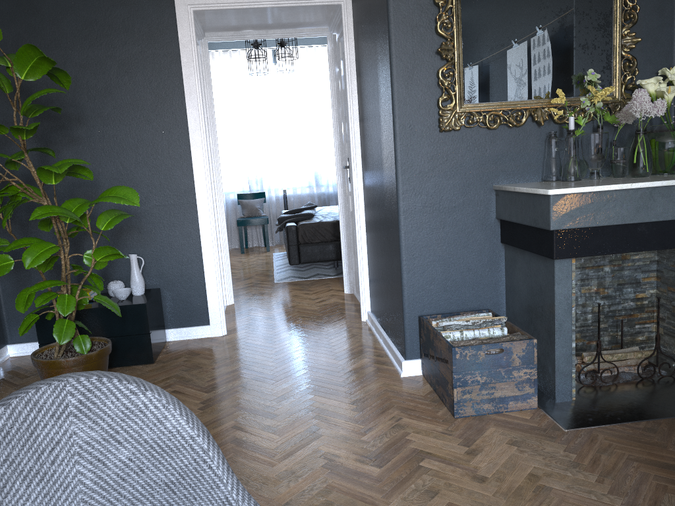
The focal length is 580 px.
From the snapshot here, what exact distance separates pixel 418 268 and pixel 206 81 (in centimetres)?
269

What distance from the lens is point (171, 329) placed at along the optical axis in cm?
407

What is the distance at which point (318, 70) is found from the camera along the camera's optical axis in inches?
327

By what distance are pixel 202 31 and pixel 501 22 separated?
2505 mm

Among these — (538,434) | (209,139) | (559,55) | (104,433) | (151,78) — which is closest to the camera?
(104,433)

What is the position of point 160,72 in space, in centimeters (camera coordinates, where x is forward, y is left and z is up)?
(381, 115, 124)

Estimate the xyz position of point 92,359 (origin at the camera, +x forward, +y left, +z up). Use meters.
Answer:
(2.87, 1.20, -0.48)

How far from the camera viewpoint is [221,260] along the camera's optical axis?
193 inches

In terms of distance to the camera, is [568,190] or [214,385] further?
[214,385]

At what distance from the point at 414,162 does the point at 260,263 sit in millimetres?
4343

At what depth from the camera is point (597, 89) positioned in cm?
291

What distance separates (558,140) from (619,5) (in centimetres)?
73

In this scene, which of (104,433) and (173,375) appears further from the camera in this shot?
(173,375)

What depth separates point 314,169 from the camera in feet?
27.8

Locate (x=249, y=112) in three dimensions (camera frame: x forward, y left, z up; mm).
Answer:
(8306, 1251, 2123)

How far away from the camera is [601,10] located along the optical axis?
2.92 metres

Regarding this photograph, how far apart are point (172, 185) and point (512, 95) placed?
225 centimetres

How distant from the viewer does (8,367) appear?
3.72m

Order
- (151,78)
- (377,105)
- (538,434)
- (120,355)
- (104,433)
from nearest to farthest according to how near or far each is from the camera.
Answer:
(104,433) → (538,434) → (377,105) → (120,355) → (151,78)

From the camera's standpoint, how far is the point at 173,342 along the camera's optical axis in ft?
13.2

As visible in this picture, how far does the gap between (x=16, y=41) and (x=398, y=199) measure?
2664mm

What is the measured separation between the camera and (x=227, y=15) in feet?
13.7

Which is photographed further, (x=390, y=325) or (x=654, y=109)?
(x=390, y=325)
